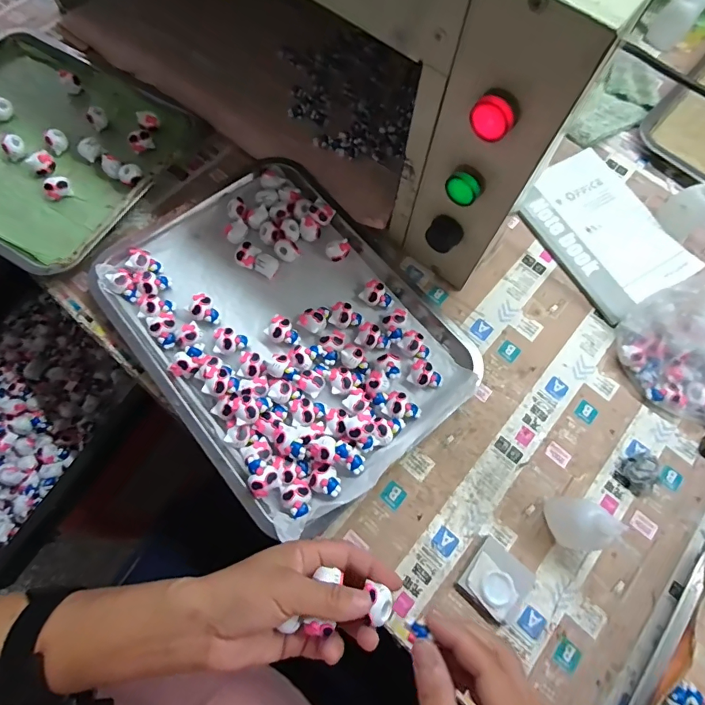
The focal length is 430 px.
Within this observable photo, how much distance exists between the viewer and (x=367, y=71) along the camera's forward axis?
536mm

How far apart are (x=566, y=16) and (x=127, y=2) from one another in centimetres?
60.8

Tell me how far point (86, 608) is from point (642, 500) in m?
0.470

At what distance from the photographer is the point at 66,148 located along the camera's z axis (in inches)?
20.09

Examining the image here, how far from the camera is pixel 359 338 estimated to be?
428mm

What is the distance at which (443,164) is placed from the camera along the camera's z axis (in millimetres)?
349

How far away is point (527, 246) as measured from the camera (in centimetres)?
49.2

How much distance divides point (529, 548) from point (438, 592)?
0.092m

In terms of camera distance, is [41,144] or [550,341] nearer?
[550,341]

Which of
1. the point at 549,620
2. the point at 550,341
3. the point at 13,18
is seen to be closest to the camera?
the point at 549,620

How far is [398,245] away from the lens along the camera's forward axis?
0.486 metres

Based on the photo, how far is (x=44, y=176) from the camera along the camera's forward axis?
1.612ft

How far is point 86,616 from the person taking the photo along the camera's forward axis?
293 millimetres

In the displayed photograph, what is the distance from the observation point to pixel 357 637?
0.972 ft

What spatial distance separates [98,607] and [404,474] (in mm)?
252

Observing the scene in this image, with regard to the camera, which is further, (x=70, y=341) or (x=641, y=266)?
(x=70, y=341)

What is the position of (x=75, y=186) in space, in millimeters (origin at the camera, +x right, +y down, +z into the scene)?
(-314, -189, 492)

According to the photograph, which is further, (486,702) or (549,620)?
(549,620)

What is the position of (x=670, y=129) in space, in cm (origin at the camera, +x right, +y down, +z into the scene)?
(42.8, -29.9, 57.5)

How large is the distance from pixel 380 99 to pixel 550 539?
0.512m

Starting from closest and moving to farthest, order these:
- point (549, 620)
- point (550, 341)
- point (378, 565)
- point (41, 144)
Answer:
1. point (378, 565)
2. point (549, 620)
3. point (550, 341)
4. point (41, 144)

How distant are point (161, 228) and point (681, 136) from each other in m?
0.671

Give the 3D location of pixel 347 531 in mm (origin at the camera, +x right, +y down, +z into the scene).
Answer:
(-5, 159, 390)
